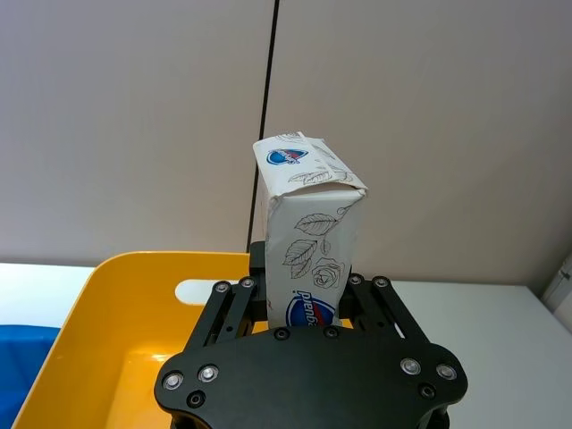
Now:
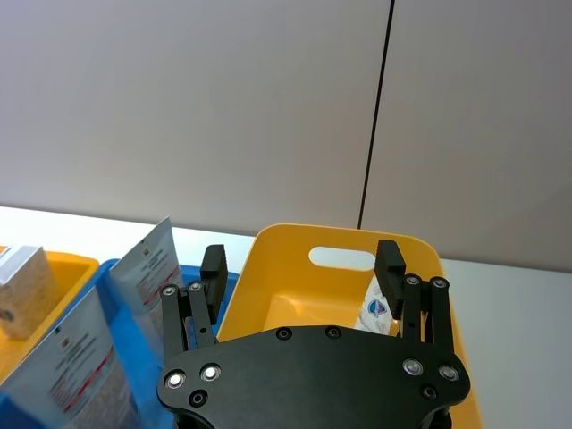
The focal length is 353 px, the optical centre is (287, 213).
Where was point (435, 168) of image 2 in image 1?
hidden
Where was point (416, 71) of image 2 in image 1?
[306, 58]
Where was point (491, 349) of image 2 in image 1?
hidden
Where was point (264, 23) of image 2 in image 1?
out of view
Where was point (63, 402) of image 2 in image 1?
out of view
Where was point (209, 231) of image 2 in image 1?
[38, 264]
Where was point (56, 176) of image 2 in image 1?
out of view
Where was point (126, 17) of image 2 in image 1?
out of view
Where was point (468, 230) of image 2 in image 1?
[364, 246]
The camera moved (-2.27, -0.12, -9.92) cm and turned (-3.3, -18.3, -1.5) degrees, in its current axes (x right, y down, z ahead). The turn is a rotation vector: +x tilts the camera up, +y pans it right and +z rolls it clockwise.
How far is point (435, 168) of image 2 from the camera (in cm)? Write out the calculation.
Same point in image 1: hidden, so can't triangulate
Depth ≈ 46.9 cm
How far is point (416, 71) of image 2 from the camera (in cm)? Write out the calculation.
Same point in image 1: (306, 58)
Lens distortion: small
With the camera's turn undone = (306, 58) rotated by (3.3, 18.3, 1.5) degrees = (433, 22)
Parallax in y = 22 - 71 = -49 px
Pixels from centre = 22 - 213 = -191 px
Depth = (focal length × move down - pixels from centre × move ahead) / parallax = (353 × (-0.12) - (-191) × (-9.92)) / (-49) = (-42.36 - 1894.72) / (-49) = -1937.08 / (-49) = 39.5 cm
